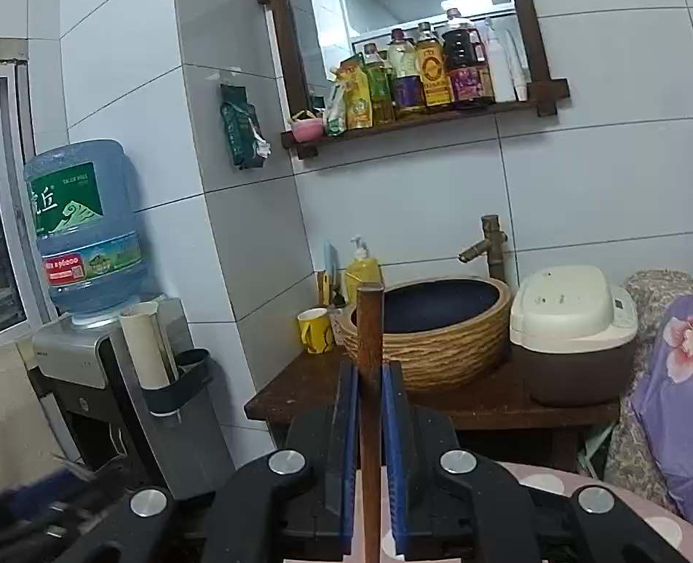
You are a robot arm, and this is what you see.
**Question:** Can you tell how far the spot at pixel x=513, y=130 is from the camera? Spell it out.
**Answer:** One thousand twenty-eight millimetres.

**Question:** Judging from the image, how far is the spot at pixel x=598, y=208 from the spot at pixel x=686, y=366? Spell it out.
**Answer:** Five hundred thirty-three millimetres.

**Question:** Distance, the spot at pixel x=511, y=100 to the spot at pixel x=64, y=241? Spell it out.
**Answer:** One thousand sixty-three millimetres.

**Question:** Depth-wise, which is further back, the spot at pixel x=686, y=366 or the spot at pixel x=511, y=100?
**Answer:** The spot at pixel x=511, y=100.

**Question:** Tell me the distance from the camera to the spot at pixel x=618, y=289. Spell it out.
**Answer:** Seven hundred ninety-five millimetres.

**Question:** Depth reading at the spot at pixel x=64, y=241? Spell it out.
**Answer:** Eight hundred thirty-eight millimetres.

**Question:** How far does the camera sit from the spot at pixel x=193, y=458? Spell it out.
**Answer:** One thousand thirty-six millimetres.

